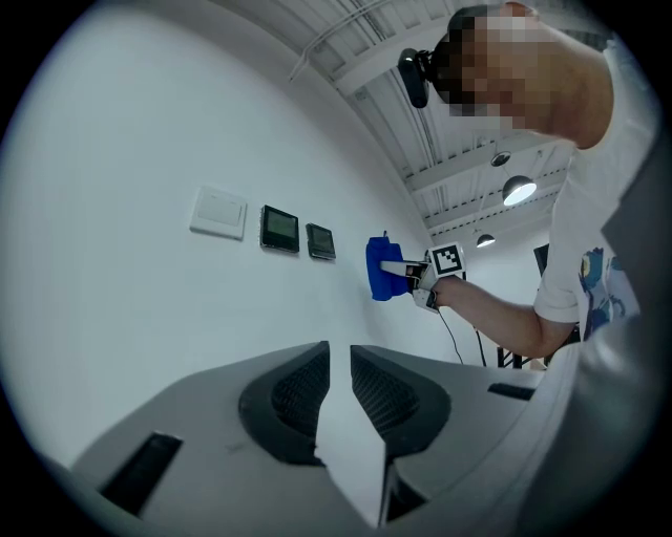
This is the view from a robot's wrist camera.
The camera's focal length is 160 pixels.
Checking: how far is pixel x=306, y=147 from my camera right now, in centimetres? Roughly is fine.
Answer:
47 centimetres
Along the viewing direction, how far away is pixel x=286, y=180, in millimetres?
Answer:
362 millimetres
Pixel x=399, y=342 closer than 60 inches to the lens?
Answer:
Yes
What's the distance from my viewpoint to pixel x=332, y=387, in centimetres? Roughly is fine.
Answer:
30 centimetres
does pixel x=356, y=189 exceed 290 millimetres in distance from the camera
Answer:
Yes
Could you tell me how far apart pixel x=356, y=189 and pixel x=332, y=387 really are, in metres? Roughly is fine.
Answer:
0.74 metres
